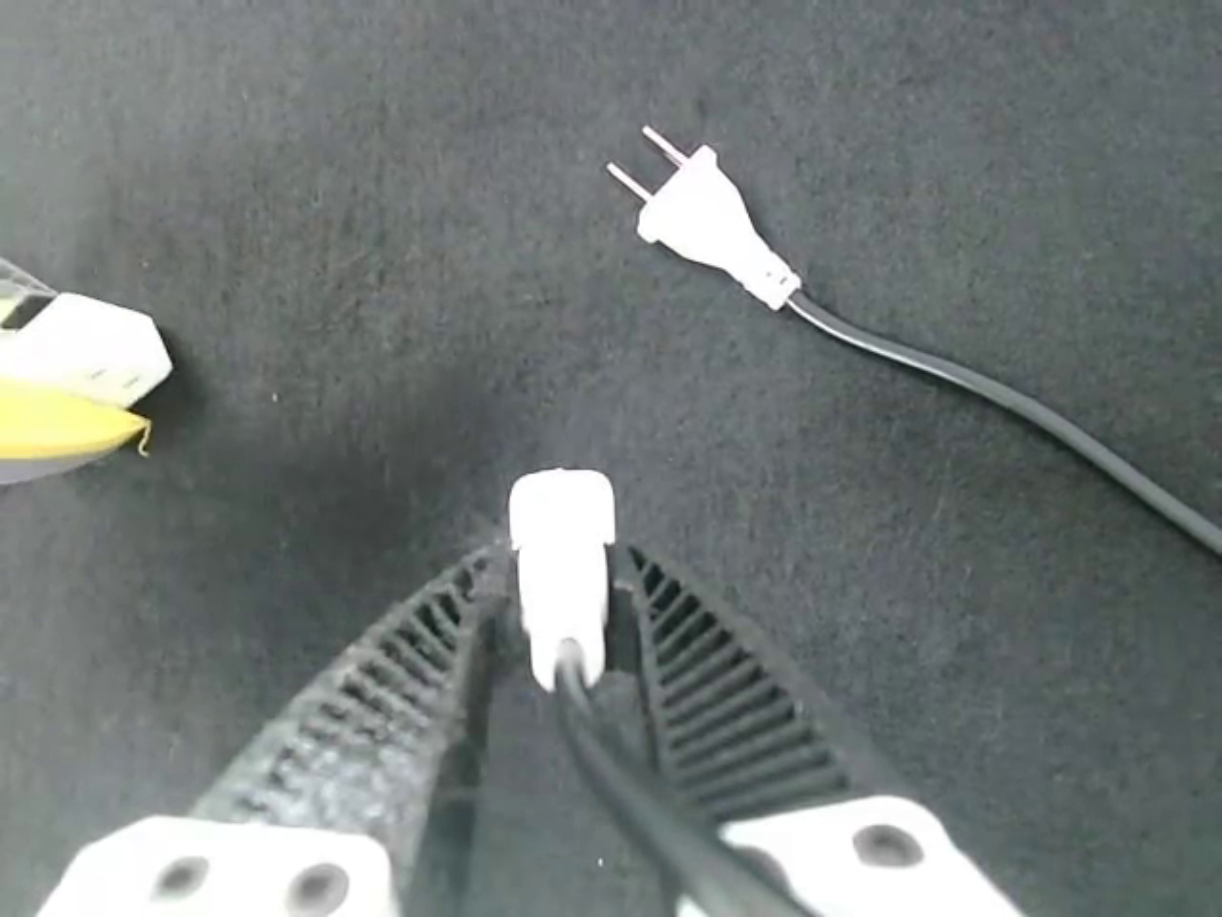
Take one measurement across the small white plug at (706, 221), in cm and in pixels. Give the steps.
Actual size ≈ 2.1 cm
Edge pixels: (668, 248), (741, 198)
Size in the image = √((741 - 668)² + (248 - 198)²) = 88 px
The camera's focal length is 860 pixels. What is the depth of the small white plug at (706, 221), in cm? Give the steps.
Distance from the camera = focal length · actual size / size in the image = 860 · 2.1 / 88 = 20.5 cm
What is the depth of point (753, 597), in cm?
19.7
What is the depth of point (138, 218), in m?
0.247
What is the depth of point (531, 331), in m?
0.217
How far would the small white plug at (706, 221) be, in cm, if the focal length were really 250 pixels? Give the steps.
Distance from the camera = focal length · actual size / size in the image = 250 · 2.1 / 88 = 6.0 cm
